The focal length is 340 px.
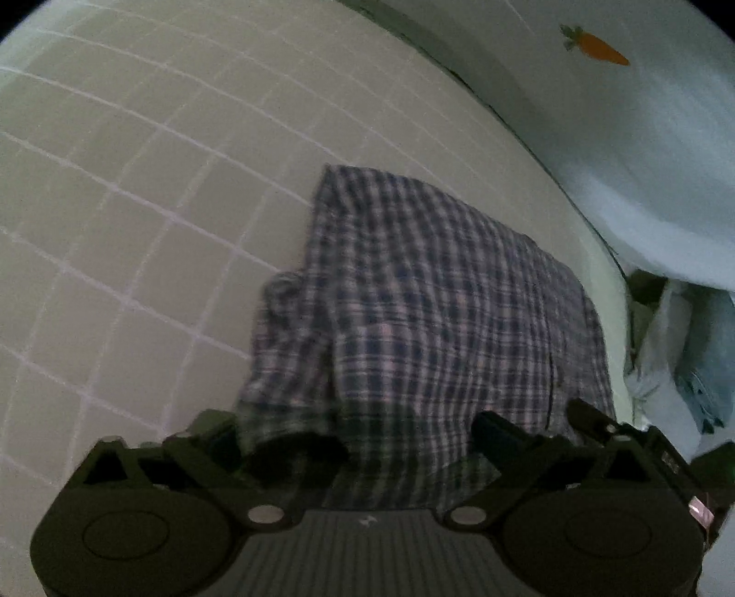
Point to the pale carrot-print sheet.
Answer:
(643, 138)

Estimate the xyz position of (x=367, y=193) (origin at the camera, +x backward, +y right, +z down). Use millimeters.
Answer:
(-172, -3, -71)

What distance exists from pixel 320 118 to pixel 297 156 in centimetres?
4.1

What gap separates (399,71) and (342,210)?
0.196m

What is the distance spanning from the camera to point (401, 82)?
0.808 feet

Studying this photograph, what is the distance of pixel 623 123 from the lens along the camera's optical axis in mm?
258

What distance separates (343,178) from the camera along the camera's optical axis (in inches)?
6.80

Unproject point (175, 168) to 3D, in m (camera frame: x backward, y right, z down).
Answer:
(-0.138, -0.099, -0.080)

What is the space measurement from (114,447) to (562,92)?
43.8 centimetres

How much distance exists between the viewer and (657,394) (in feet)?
1.458

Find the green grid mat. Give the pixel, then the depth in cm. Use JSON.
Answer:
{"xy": [138, 207], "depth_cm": 12.6}

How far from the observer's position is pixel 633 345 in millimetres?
463

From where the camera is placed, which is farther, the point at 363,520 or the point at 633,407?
the point at 633,407

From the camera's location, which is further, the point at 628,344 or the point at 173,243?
the point at 628,344

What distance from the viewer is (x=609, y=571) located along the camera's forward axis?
33mm

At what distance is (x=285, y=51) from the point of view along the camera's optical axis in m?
0.185

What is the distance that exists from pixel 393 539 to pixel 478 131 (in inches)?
13.97

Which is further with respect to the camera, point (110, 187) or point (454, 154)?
point (454, 154)

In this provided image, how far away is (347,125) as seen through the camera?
204 millimetres
